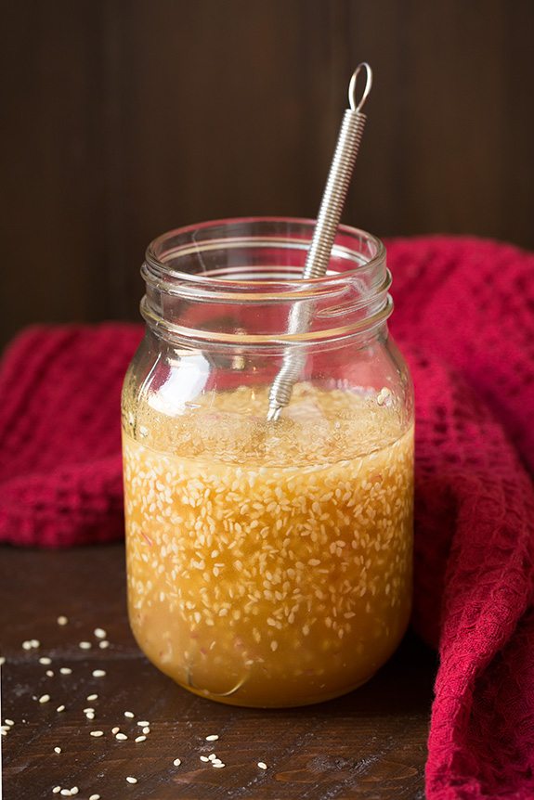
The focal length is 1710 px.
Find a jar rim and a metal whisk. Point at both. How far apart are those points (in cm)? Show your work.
Jar rim: at (247, 239), depth ~ 52.0 cm
Metal whisk: at (323, 237), depth ~ 47.7 cm
Gap across the image ~ 2.2 cm
Depth gap = 52.0 - 47.7 = 4.3 cm
Straight-line distance = sqrt(gap across the image**2 + depth gap**2) = sqrt(2.2**2 + 4.3**2) = 4.8 cm
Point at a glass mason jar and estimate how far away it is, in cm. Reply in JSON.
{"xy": [260, 489], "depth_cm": 46.4}
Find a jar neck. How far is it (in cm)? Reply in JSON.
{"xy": [262, 285], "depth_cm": 45.7}
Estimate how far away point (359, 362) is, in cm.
48.2
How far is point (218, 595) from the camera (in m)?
0.47
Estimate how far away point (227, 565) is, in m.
0.47
